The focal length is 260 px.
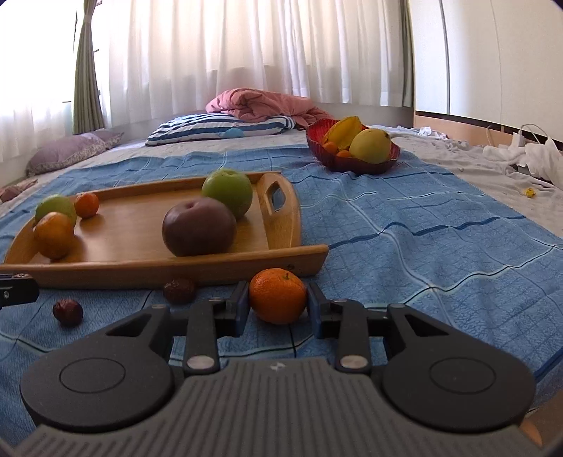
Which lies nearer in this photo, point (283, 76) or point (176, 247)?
point (176, 247)

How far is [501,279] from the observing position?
0.161 metres

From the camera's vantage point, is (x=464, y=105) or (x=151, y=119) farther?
(x=151, y=119)

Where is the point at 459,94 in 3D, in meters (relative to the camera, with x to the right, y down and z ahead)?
(0.942, -0.681, 1.010)

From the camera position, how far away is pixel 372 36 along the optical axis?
1418 millimetres

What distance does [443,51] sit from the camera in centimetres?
101.2

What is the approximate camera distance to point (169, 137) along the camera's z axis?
1.130 m

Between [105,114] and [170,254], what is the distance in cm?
186.3

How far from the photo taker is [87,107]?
4.218 feet

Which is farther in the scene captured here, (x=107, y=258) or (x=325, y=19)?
(x=325, y=19)

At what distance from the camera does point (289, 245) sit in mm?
211

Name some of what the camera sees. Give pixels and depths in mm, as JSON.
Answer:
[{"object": "red bowl", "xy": [352, 163], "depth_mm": 497}, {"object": "small tangerine", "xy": [87, 205], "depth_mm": 310}, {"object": "mandarin", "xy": [278, 295], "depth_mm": 129}]

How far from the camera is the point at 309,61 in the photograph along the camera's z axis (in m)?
1.498

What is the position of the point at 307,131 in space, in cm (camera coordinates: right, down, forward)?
(6.5, -21.5, 58.3)

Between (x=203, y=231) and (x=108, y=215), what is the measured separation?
0.229m

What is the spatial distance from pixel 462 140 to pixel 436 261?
1286mm

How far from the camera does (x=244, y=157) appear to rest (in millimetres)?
632

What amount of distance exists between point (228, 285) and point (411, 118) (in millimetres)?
1994
